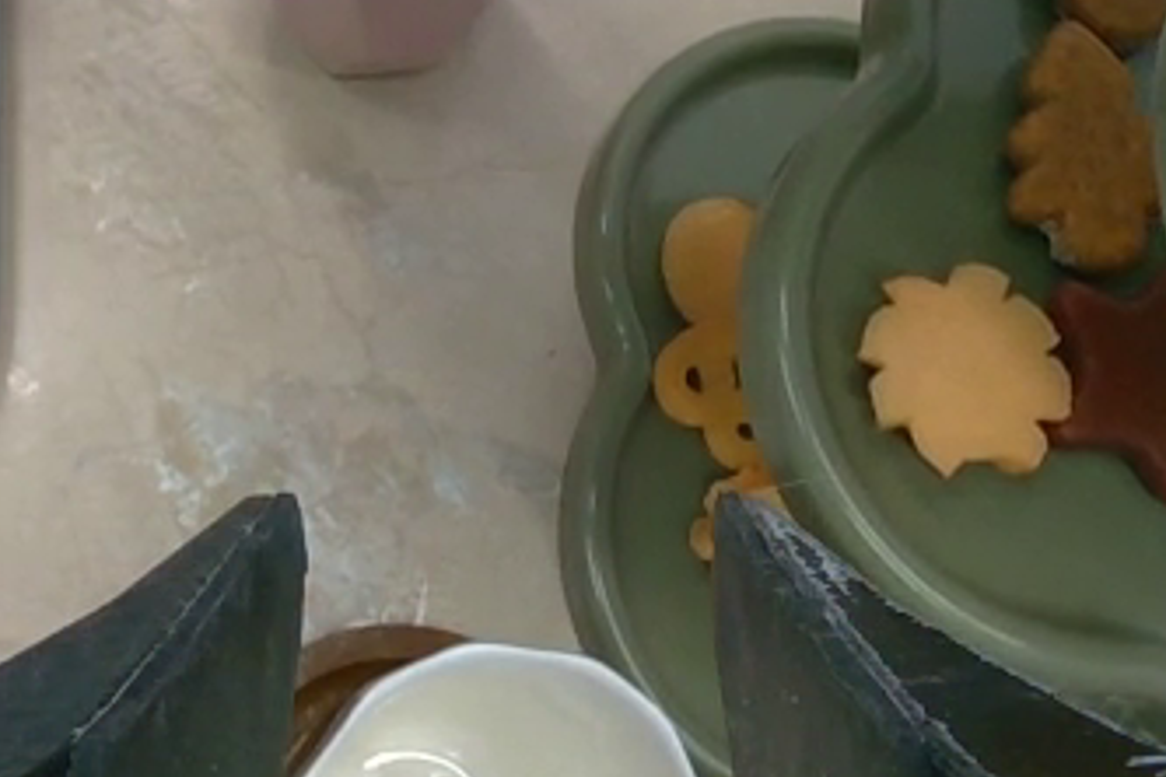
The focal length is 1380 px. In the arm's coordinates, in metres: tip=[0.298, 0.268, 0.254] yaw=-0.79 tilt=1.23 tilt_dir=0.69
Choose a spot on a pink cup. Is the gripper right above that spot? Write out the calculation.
Pink cup: at (386, 8)
Where the gripper would land: (373, 660)
Error right in the picture ≈ 0.006 m
Error up in the picture ≈ 0.182 m
Picture right, in the arm's axes = (cos(yaw), sin(yaw)) = (cos(-0.79), sin(-0.79)) = (0.704, -0.710)
Picture up, in the arm's axes = (-sin(yaw), cos(yaw)) = (0.710, 0.704)
Move = error right × picture right + error up × picture up = 0.006 × (0.704, -0.710) + 0.182 × (0.710, 0.704) = (0.133, 0.124) m
Goal = tip + move = (0.298, 0.268) + (0.133, 0.124) = (0.431, 0.392) m
Length of the move = √(0.133² + 0.124²) = 0.182 m
Lined up (within 0.02 m)? 0.182 ≥ 0.02, so no
